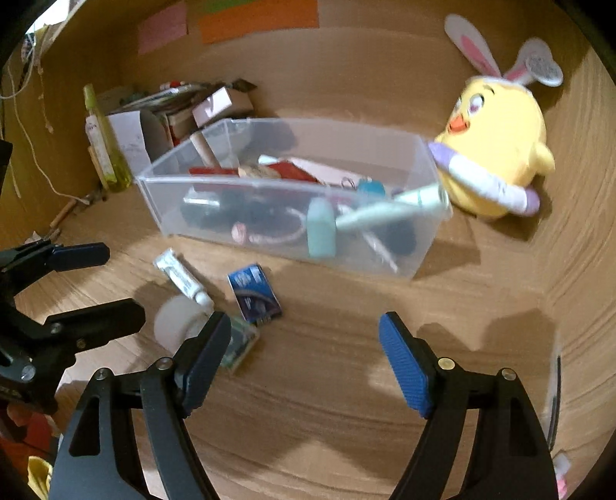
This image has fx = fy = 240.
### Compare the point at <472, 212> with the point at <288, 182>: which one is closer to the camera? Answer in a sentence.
Of the point at <472, 212> and the point at <288, 182>, nearest the camera position is the point at <288, 182>.

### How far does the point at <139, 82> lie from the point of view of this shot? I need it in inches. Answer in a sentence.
Measured from the camera, the point at <139, 82> is 12.9 inches away.

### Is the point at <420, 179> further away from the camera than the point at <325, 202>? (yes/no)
yes

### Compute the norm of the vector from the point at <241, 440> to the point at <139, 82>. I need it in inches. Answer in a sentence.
Measured point to point, the point at <241, 440> and the point at <139, 82> are 25.2 inches apart.

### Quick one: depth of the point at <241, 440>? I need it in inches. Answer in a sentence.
From the viewpoint of this photo, the point at <241, 440> is 4.1 inches away.

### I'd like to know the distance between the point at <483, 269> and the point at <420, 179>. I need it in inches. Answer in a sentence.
Measured point to point, the point at <483, 269> and the point at <420, 179> are 4.3 inches apart.

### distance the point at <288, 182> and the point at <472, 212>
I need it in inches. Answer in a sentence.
The Euclidean distance from the point at <288, 182> to the point at <472, 212> measures 8.8 inches.

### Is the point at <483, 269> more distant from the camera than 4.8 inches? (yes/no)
yes

